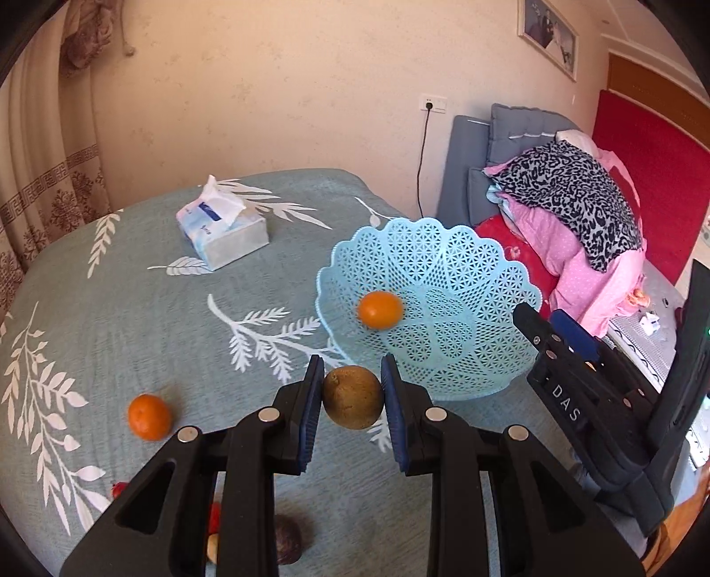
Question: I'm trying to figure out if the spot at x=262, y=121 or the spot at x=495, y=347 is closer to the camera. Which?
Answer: the spot at x=495, y=347

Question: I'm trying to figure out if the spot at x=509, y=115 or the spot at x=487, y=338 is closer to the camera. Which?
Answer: the spot at x=487, y=338

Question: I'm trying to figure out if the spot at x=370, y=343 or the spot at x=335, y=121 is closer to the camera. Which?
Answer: the spot at x=370, y=343

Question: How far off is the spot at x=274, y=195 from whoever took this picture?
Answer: around 45.7 cm

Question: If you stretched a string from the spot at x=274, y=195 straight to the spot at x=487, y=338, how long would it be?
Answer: around 40.9 cm

